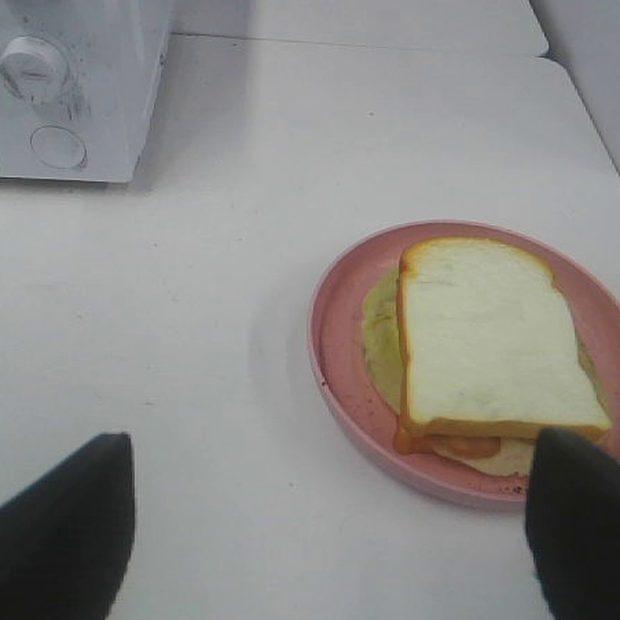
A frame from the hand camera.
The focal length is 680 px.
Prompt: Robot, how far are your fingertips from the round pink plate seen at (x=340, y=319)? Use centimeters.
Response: 32.2 cm.

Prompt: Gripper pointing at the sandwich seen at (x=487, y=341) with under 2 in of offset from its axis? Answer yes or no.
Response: No.

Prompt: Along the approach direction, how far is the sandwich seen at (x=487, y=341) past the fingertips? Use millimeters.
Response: 254 mm.

